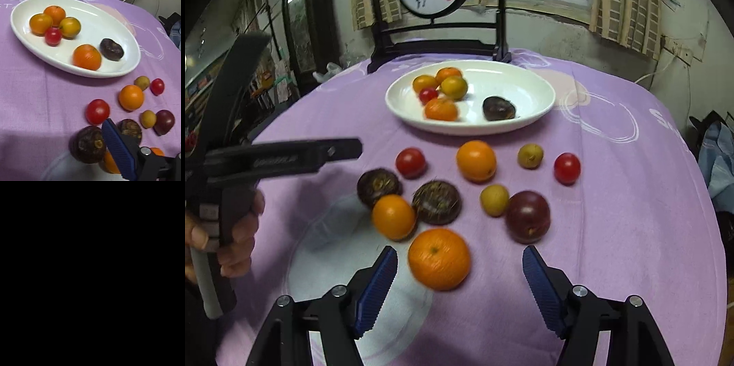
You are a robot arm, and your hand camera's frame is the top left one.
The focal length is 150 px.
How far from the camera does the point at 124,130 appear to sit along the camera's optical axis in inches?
7.00

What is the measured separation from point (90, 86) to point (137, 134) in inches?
3.77

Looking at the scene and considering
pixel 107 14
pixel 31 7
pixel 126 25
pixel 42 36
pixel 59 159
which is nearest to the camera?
pixel 59 159

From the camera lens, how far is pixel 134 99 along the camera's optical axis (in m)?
0.20

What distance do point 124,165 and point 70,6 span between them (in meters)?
0.35

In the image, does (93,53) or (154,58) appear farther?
(154,58)

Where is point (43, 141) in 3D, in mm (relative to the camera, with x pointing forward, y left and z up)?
(149, 48, -56)

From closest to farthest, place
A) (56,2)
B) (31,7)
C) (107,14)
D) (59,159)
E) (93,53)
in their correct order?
(59,159) → (93,53) → (31,7) → (56,2) → (107,14)

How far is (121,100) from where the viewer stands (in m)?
0.21

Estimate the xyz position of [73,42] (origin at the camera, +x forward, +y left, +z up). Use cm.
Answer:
(25.5, 2.9, 8.5)

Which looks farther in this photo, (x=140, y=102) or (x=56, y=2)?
(x=56, y=2)

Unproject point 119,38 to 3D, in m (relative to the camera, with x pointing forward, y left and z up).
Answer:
(0.321, -0.071, 0.115)

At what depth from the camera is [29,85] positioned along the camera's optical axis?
0.18 m

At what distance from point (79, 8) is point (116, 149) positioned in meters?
0.34

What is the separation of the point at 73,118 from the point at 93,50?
3.79 inches

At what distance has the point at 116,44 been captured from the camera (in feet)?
0.86

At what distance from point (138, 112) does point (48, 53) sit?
0.17 metres

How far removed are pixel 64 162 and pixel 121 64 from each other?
195 millimetres

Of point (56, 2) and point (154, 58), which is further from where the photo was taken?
point (154, 58)

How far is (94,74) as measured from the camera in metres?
0.19

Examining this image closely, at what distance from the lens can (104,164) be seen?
158 millimetres

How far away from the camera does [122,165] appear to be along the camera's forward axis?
83mm

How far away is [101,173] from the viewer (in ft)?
0.51
